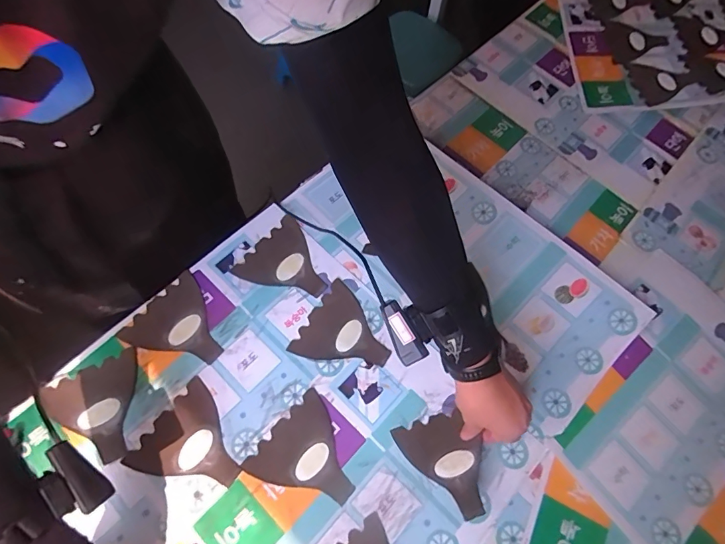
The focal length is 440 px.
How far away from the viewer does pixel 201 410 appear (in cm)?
56.3

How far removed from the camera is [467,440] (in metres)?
0.55

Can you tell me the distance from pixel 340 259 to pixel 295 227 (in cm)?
8.8

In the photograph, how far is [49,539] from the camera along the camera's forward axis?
0.37m

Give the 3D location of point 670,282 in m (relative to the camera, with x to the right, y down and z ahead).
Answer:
(0.492, 0.017, 0.699)

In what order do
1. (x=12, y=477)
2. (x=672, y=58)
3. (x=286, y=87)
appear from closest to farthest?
(x=12, y=477), (x=672, y=58), (x=286, y=87)

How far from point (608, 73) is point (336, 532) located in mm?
984

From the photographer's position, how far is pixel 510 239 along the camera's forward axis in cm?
69.2

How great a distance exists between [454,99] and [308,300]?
0.50 meters

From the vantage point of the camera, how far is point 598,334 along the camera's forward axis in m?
0.64

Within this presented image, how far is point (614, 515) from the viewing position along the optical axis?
1.793 ft

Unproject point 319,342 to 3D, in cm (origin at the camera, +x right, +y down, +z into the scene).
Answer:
(-6.0, 9.9, 61.0)

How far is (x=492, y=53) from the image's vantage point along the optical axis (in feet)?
2.96

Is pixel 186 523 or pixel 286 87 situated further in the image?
pixel 286 87

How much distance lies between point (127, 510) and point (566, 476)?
542mm

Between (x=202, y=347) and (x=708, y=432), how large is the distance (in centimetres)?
70.9

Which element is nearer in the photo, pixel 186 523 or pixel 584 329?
pixel 186 523

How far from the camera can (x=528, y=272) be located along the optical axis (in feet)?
2.20

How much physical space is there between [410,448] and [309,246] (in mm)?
324

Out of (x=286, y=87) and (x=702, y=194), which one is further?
(x=286, y=87)

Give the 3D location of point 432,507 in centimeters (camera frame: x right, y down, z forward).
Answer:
(8.6, 28.9, 53.7)

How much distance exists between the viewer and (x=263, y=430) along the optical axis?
1.836 feet

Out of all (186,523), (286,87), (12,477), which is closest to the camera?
(12,477)
